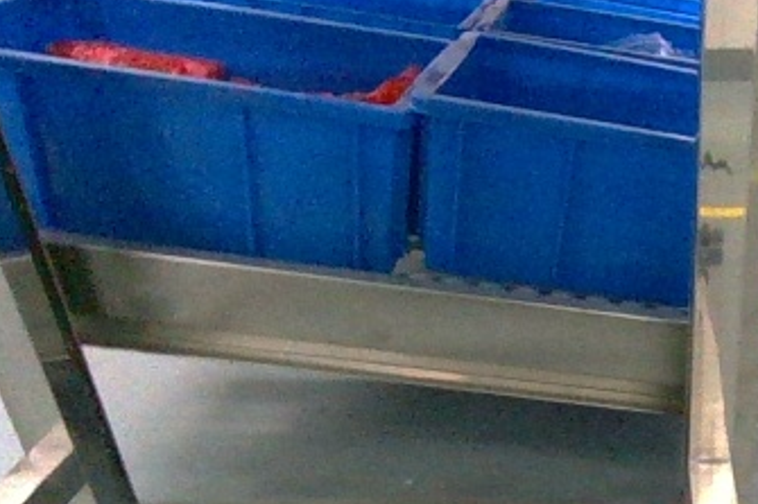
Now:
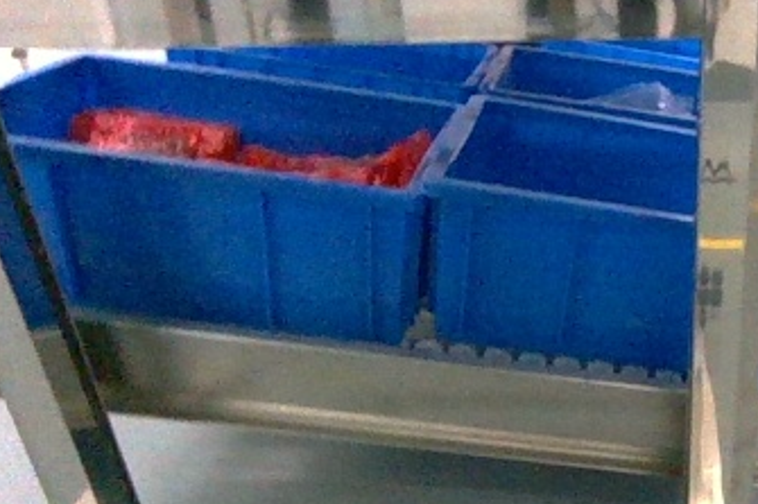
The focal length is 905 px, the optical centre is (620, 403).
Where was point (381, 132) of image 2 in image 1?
[370, 69]
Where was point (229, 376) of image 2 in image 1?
[209, 305]
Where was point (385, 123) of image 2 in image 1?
[376, 61]
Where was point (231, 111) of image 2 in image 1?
[216, 45]
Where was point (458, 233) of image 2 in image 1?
[450, 155]
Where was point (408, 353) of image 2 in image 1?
[397, 282]
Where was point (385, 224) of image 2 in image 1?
[373, 144]
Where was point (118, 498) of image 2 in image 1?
[93, 436]
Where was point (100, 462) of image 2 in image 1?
[74, 396]
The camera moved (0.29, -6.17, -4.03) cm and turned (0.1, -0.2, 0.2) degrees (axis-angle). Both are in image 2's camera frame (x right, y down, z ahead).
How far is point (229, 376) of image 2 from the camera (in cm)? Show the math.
In image 1: (209, 305)
Lens distortion: small
Corrected for the turn = (209, 305) rotated by (-0.1, 0.2, -0.2) degrees = (213, 308)
Parallax in y = 308 − 376 = -68 px
Pixels from centre = 308 − 403 = -95 px
Depth = (focal length × move down − pixels from centre × move ahead) ÷ parallax = (905 × (-6.17) − (-95) × (-4.03)) ÷ (-68) = (-5583.85 − 382.85) ÷ (-68) = -5966.7 ÷ (-68) = 87.7 cm
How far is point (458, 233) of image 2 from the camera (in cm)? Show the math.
In image 1: (450, 155)
Lens distortion: small
Corrected for the turn = (450, 155) rotated by (-0.1, 0.2, -0.2) degrees = (452, 157)
Parallax in y = 157 − 233 = -76 px
Pixels from centre = 157 − 403 = -246 px
Depth = (focal length × move down − pixels from centre × move ahead) ÷ parallax = (905 × (-6.17) − (-246) × (-4.03)) ÷ (-76) = (-5583.85 − 991.38) ÷ (-76) = -6575.23 ÷ (-76) = 86.5 cm
